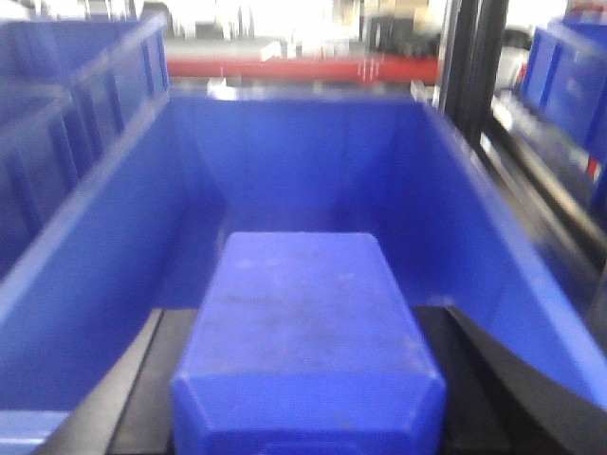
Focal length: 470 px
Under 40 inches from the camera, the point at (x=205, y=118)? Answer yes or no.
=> Yes.
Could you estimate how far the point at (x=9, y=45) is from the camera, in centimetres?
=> 97.8 centimetres.
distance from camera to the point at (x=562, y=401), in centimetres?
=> 7.3 centimetres.
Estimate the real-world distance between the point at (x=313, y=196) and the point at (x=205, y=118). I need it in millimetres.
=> 187 millimetres.
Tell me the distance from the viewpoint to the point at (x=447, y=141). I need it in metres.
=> 0.499 metres.
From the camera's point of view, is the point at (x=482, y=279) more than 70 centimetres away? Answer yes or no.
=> No.
